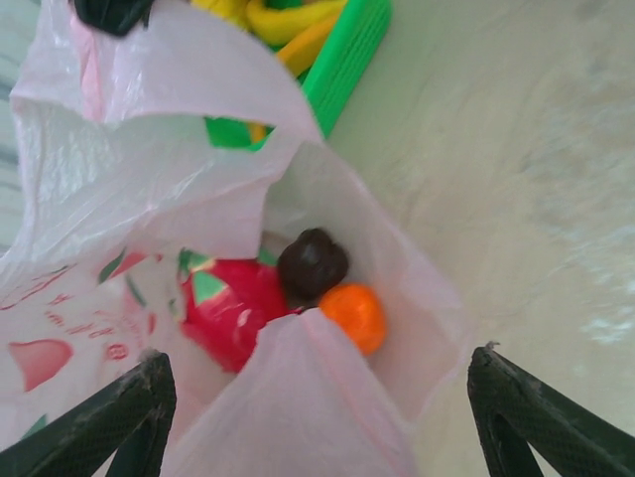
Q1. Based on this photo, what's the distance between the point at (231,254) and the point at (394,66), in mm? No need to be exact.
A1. 244 mm

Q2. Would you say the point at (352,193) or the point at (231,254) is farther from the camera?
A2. the point at (352,193)

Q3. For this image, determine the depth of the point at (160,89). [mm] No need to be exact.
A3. 145 mm

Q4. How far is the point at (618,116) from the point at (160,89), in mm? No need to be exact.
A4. 312 mm

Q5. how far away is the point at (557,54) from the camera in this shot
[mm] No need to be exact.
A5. 308 mm

